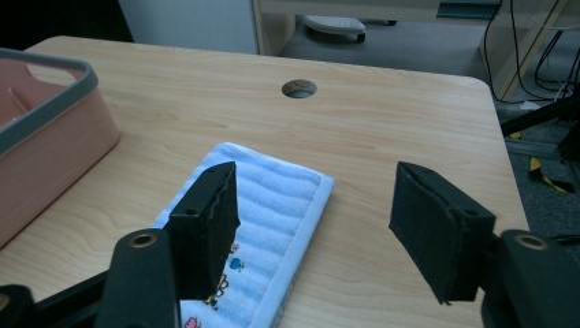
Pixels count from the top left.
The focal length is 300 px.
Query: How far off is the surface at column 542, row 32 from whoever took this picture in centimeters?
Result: 113.6 centimeters
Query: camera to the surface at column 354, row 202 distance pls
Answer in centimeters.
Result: 27.3 centimeters
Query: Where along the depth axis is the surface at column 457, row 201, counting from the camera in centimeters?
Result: 7.2 centimeters
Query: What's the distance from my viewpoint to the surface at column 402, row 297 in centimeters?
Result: 21.3 centimeters
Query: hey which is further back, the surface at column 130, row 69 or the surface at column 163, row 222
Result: the surface at column 130, row 69
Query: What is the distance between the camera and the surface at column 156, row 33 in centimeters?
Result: 152.7 centimeters
